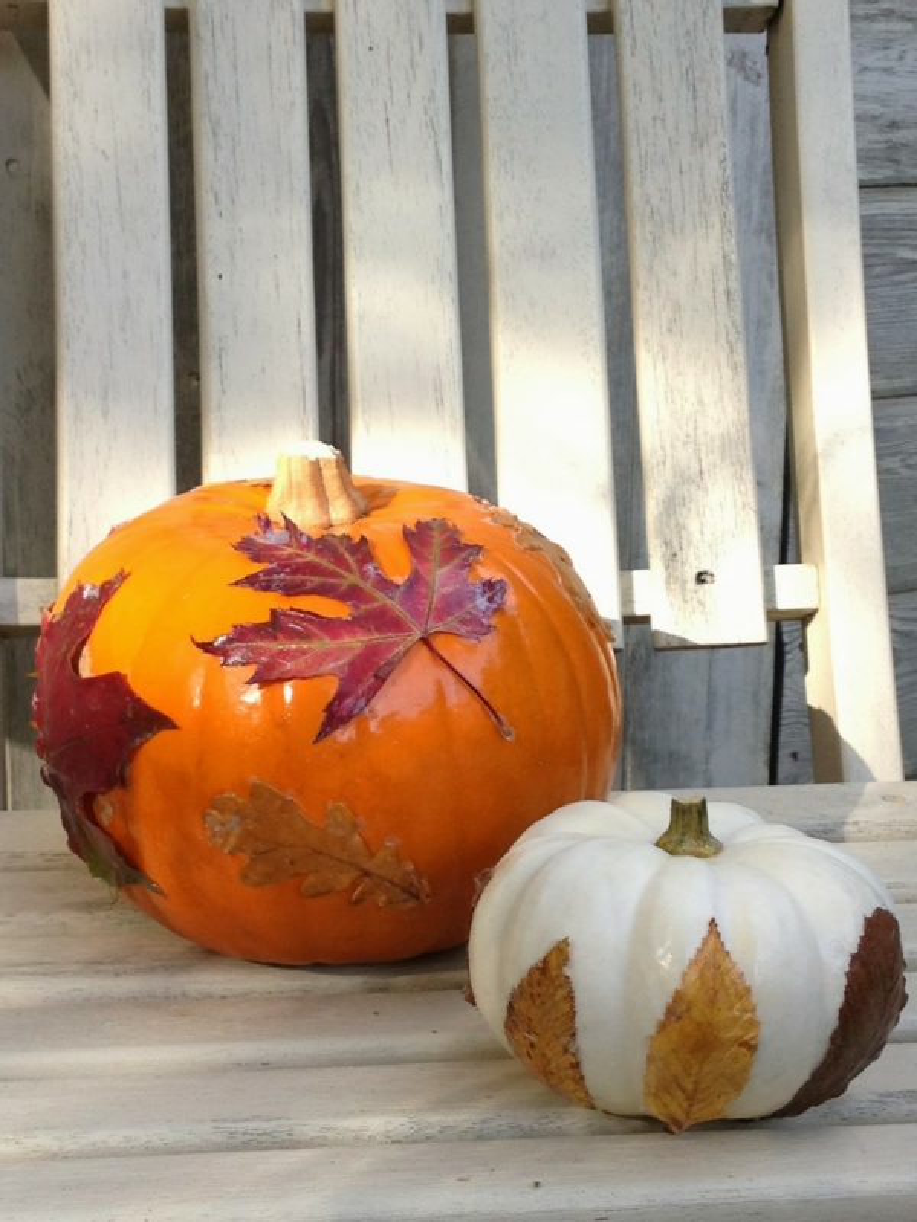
Give me the width of the orange pumpkin at 333,737, please. Tell me briefly. -> The orange pumpkin at 333,737: about 227 mm.
teleop here, will the brown leaf at 309,850 fit between the pads at 20 mm open? Yes or no? -> No.
I'm about to grab the white pumpkin at 686,961. How wide is it? Tell me briefly. -> That'd be about 143 mm.
Calculate the distance from the decoupage leaf on pumpkin at 369,610 to the white pumpkin at 686,961. Tell me briefly. -> Straight line: 209 mm.
The orange pumpkin at 333,737 to the red maple leaf at 87,727, how far? Tell me briefly. -> Just about 105 mm.
